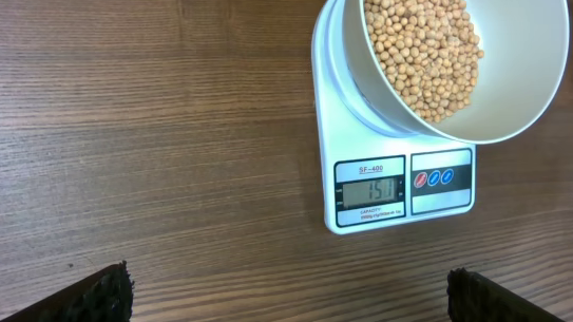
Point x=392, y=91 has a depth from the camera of 19.5cm.
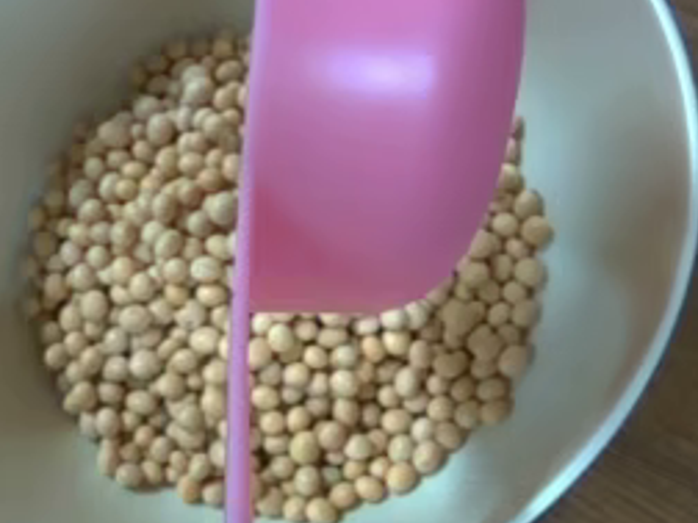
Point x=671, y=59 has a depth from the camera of 16.3cm.
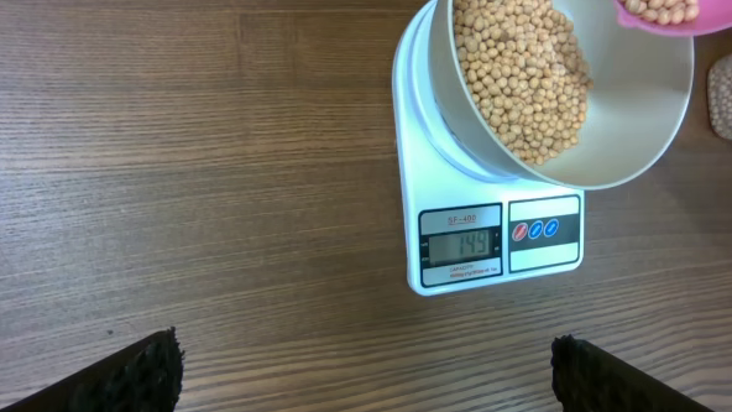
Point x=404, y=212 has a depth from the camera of 27.8cm.
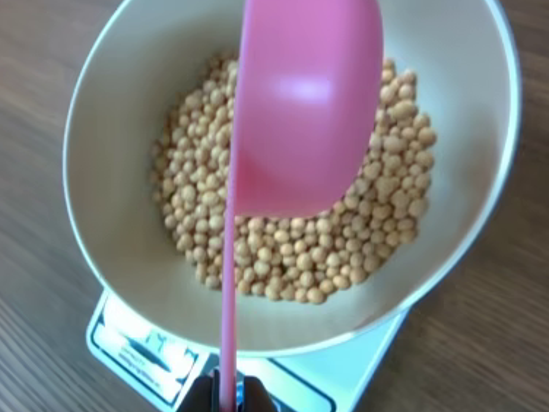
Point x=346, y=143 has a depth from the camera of 10.6cm.
